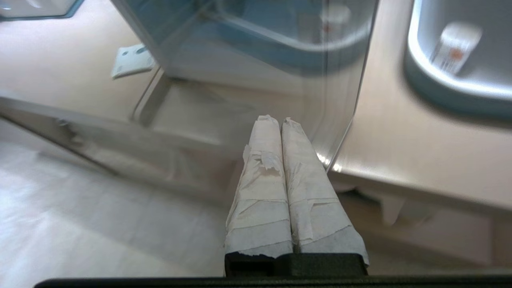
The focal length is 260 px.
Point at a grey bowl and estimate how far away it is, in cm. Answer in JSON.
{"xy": [439, 86], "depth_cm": 37.7}
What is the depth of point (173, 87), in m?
0.553
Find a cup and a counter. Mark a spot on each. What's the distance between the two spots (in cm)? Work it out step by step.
Cup: pixel (455, 47), depth ≈ 37.8 cm
Counter: pixel (400, 135), depth ≈ 39.5 cm
Gap across the image ≈ 14.7 cm
Depth gap = 39.5 − 37.8 = 1.7 cm
Distance = √(gap across the image² + depth gap²) = √(14.7² + 1.7²) = 14.8 cm
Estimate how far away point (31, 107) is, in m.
0.686
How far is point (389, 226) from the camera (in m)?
0.784
